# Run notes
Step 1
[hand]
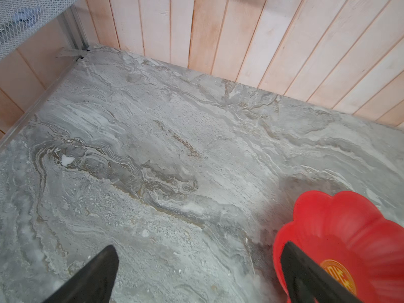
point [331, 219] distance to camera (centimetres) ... 29.2
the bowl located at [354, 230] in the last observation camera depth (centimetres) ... 29.0
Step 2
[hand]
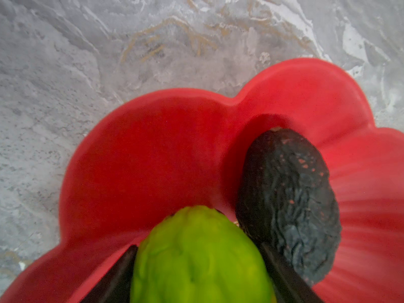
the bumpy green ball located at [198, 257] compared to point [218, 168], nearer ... bumpy green ball located at [198, 257]
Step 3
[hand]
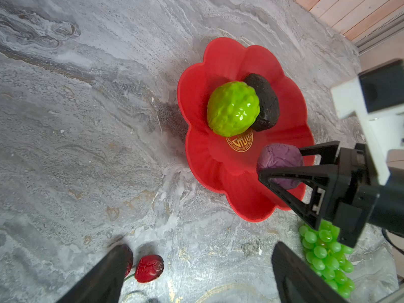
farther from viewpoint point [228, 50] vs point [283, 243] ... point [228, 50]
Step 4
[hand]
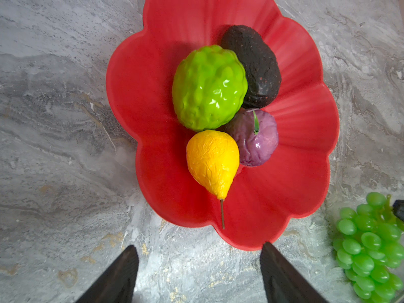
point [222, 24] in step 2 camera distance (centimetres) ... 12.2
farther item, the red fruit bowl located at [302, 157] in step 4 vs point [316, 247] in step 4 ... point [316, 247] in step 4
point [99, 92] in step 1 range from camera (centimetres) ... 36.4
